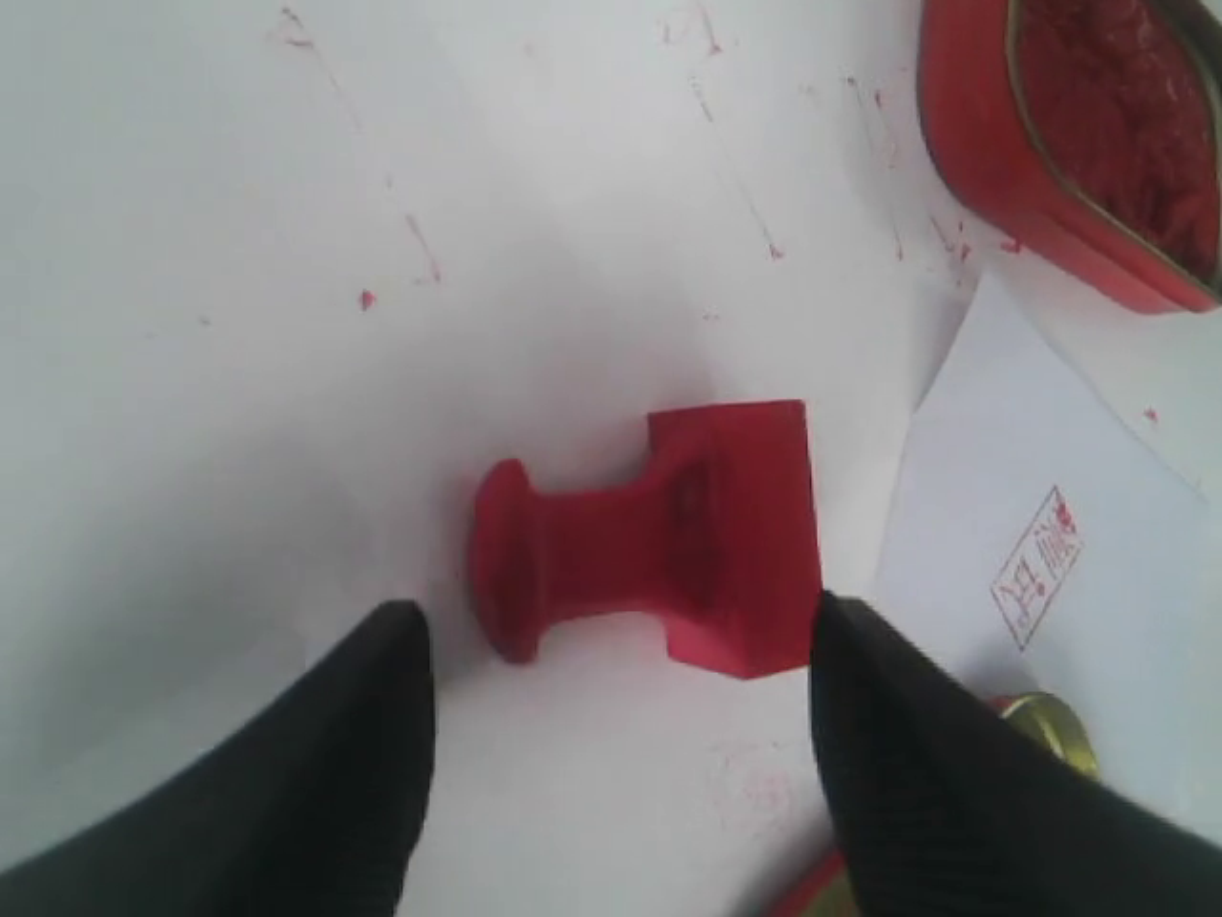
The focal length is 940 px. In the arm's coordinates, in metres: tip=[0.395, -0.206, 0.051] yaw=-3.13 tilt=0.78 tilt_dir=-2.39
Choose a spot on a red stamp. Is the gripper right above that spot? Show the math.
Red stamp: at (659, 545)
Where the gripper would land: (510, 646)
Offset right in the image ≈ 0.024 m
Offset up in the image ≈ 0.016 m
Image right, in the arm's axes = (cos(yaw), sin(yaw)) = (cos(-3.13), sin(-3.13)) = (-1.000, -0.012)
Image up, in the arm's axes = (-sin(yaw), cos(yaw)) = (0.012, -1.000)
Move = offset right · image right + offset up · image up = 0.024 · (-1.000, -0.012) + 0.016 · (0.012, -1.000) = (-0.024, -0.016) m
Goal = tip + move = (0.395, -0.206) + (-0.024, -0.016) = (0.371, -0.222) m
Distance to move = √((-0.024)² + (-0.016)²) = 0.029 m
Lined up (within 0.02 m)? 0.029 ≥ 0.02, so no
